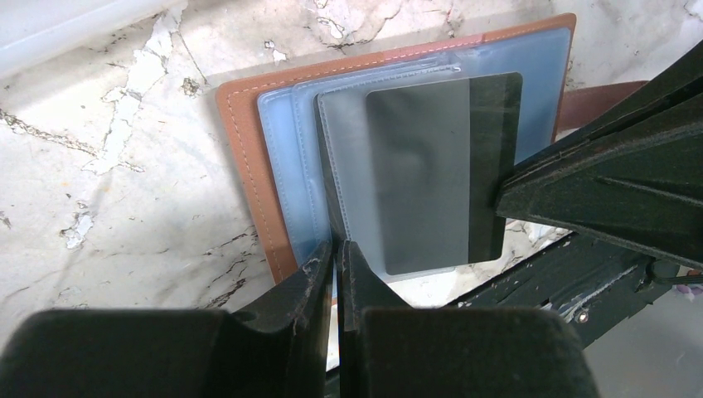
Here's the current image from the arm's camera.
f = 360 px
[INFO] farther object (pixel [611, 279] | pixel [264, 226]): Pixel [611, 279].
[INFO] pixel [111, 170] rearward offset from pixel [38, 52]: 3.8 centimetres.
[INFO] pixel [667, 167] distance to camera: 11.6 centimetres.
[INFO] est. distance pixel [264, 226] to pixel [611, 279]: 28.5 centimetres.
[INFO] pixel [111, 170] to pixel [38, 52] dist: 4.5 centimetres.
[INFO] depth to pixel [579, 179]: 12.7 centimetres.
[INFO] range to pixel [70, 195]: 11.0 centimetres.
